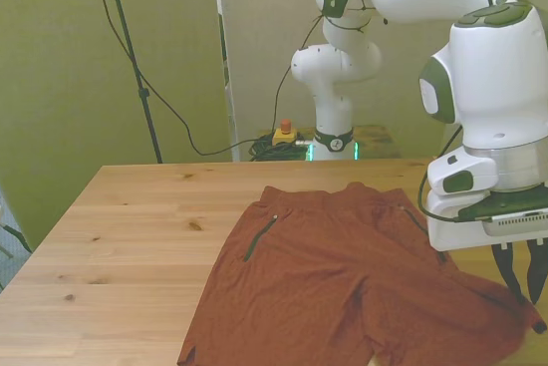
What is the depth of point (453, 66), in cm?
41.1
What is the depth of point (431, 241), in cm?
47.7
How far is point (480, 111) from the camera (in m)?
0.395
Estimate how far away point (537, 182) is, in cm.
39.9
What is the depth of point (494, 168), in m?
0.406
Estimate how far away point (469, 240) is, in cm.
46.4
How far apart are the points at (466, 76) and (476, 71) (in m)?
0.012
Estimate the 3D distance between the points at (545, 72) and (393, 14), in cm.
30.0
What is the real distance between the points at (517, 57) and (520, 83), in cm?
2.4
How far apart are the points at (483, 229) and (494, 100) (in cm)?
15.4
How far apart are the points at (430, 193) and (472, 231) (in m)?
0.064
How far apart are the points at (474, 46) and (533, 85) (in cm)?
6.5
